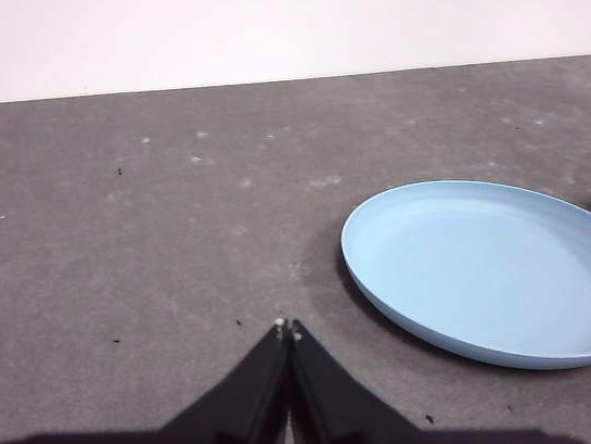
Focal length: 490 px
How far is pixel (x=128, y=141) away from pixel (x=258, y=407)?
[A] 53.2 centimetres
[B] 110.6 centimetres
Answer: A
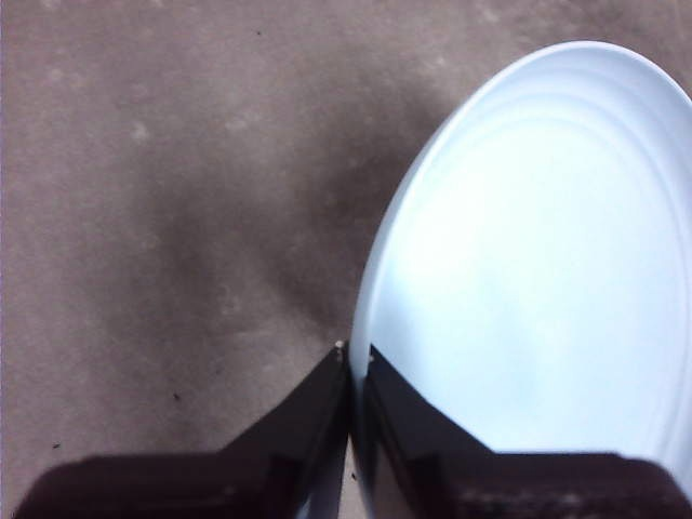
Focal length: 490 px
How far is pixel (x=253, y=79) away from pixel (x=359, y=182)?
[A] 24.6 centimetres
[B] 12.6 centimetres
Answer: B
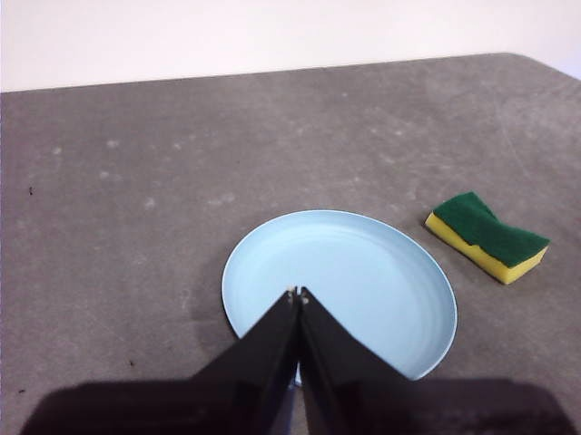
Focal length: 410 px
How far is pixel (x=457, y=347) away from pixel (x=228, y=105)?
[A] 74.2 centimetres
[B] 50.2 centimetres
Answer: B
